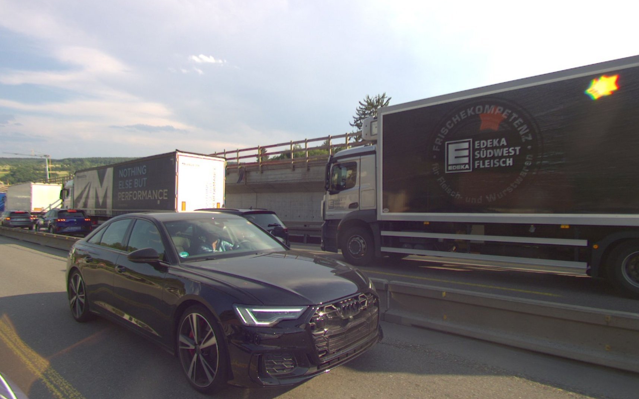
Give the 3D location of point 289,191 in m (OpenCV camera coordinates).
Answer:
(-1.88, -0.49, 22.62)

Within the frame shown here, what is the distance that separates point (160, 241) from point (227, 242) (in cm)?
136

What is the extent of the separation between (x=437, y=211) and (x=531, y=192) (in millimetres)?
1772

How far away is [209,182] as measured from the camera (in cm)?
1689

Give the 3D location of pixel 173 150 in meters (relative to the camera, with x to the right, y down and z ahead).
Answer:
(-6.23, -2.01, 15.60)

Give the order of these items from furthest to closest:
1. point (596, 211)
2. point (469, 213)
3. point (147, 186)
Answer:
1. point (147, 186)
2. point (469, 213)
3. point (596, 211)

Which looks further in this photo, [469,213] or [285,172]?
[285,172]

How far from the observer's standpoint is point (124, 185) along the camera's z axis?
63.3ft

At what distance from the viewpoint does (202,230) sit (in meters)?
5.59

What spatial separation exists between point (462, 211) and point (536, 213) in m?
1.31

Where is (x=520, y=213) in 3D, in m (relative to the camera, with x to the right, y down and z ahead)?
(3.73, 0.25, 7.08)

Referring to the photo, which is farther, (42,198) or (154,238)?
(42,198)

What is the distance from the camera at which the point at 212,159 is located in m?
17.2

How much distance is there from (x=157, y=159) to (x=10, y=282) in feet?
34.1

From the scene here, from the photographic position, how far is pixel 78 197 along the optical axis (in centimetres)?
2379

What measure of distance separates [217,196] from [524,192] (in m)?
13.3

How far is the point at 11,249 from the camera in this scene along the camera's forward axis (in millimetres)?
13564

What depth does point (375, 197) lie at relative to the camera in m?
9.23

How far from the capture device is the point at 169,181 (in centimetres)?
1620

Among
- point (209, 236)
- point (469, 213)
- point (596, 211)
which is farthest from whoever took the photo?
point (469, 213)

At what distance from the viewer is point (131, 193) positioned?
18637 millimetres

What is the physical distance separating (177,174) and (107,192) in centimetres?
779

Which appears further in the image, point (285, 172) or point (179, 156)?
point (285, 172)
